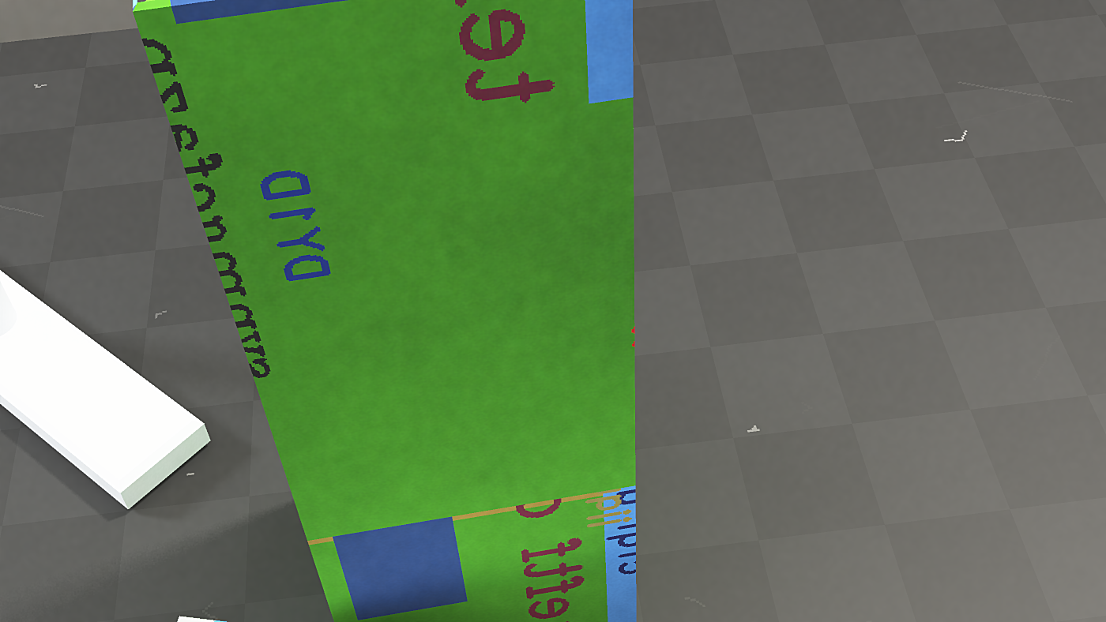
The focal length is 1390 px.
(1) Tell me how far into the scene the surface at (575, 522) sits, measured from the camera. I need it in cm. Format: JSON
Solution: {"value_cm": 30.8}
(2) Give me the range from the camera to the surface at (255, 324). I need it in cm. Format: JSON
Solution: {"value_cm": 24.5}
(3) Camera distance of the surface at (644, 344) in cm? Format: JSON
Solution: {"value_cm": 41.9}
(4) Roughly how far is the surface at (575, 522) from the surface at (255, 324) in the actual scene in cm? Format: JSON
Solution: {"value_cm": 9.6}
(5) is the surface at (430, 122) further away than 30 cm from cam
Format: JSON
Solution: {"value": false}
